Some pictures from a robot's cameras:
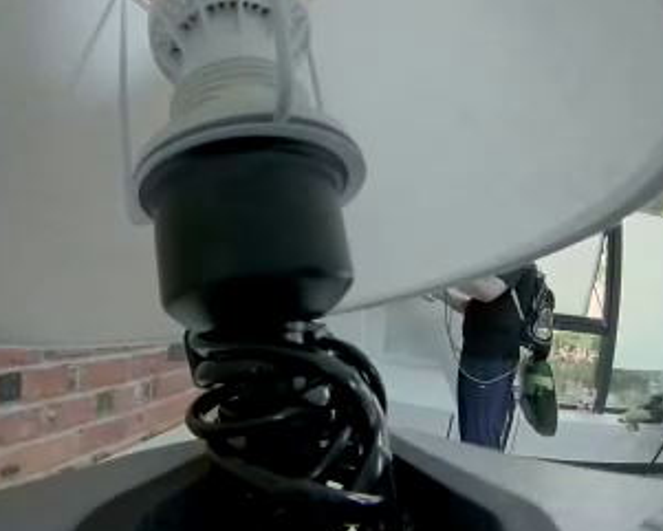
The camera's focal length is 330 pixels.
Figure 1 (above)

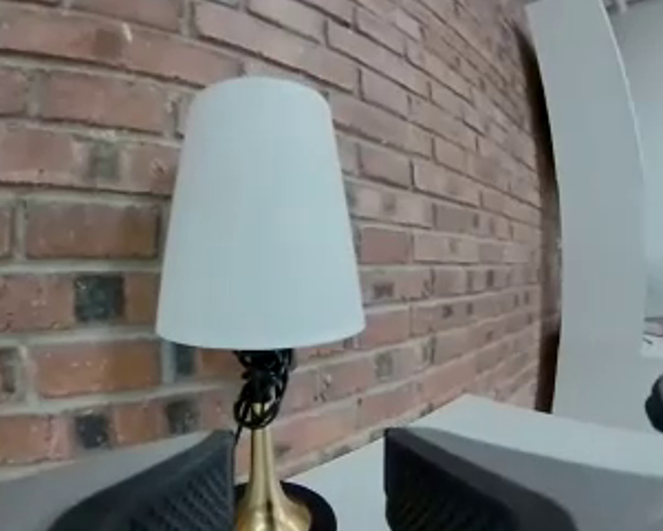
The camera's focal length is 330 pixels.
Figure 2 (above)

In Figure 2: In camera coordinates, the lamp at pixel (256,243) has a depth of 0.193 meters.
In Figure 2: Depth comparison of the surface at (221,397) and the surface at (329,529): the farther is the surface at (221,397).
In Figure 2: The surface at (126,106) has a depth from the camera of 0.257 meters.
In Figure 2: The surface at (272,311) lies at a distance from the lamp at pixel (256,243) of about 0.042 meters.
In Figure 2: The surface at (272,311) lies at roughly 0.188 meters from the camera.
